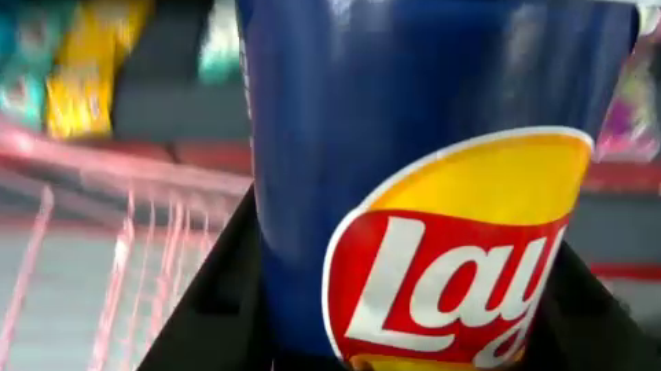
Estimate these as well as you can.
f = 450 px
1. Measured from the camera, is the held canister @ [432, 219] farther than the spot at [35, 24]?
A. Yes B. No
B.
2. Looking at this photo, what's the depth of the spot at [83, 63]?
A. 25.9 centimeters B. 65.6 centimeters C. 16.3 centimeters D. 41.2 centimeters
B.
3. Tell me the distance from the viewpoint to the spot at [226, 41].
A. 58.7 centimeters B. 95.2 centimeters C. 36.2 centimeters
A.
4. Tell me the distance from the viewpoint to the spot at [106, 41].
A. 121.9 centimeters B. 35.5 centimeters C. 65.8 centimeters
C.
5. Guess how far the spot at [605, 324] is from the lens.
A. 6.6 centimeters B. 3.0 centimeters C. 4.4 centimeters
A.
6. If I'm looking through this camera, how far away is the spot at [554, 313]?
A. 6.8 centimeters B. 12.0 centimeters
A.
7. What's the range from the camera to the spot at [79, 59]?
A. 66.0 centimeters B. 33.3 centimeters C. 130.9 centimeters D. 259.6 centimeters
A.
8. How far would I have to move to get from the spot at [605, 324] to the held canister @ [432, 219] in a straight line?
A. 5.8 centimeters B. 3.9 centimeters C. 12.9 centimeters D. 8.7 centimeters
B.
